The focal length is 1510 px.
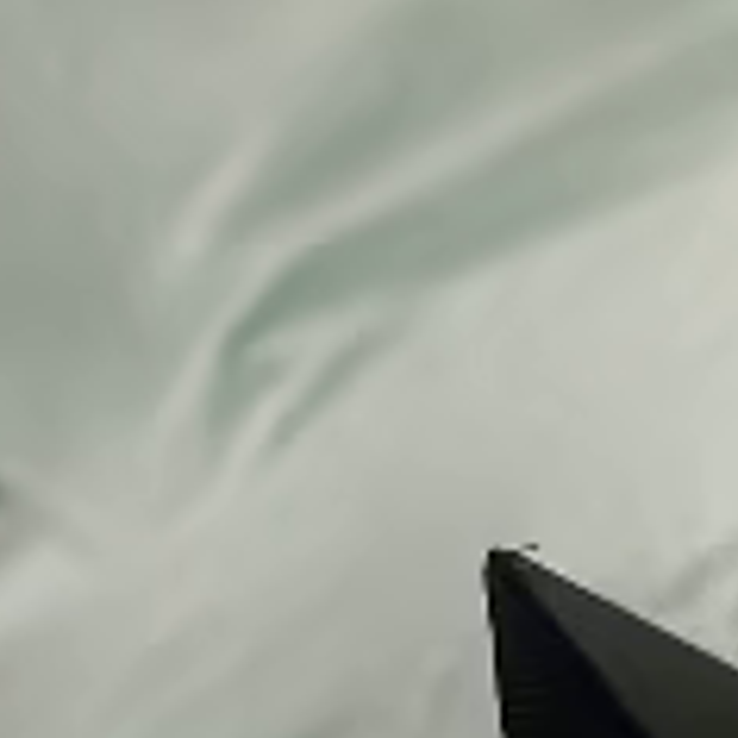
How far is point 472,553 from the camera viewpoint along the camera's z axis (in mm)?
291

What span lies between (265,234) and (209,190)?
0.53 inches

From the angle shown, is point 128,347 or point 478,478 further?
point 478,478

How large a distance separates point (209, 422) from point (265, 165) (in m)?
0.04

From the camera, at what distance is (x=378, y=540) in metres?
0.27

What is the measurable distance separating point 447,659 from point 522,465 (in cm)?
5.3

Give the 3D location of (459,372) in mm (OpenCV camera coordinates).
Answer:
(15, 1, 251)

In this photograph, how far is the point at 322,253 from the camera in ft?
0.70

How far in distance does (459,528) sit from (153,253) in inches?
4.30

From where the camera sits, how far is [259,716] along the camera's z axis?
279 mm

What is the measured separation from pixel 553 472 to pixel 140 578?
9.3cm

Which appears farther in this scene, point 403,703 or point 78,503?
point 403,703

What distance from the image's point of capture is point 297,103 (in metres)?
0.19

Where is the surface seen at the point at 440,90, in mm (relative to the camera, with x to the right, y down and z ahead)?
(10, -38, 208)

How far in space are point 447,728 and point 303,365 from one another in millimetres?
135

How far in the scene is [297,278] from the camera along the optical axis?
21.4 cm

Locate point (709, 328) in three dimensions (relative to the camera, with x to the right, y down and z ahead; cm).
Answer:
(6.4, -0.8, 29.5)

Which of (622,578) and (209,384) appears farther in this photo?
(622,578)

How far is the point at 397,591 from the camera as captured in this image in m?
0.28

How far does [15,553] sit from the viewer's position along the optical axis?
0.693 ft

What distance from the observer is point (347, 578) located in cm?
26.8
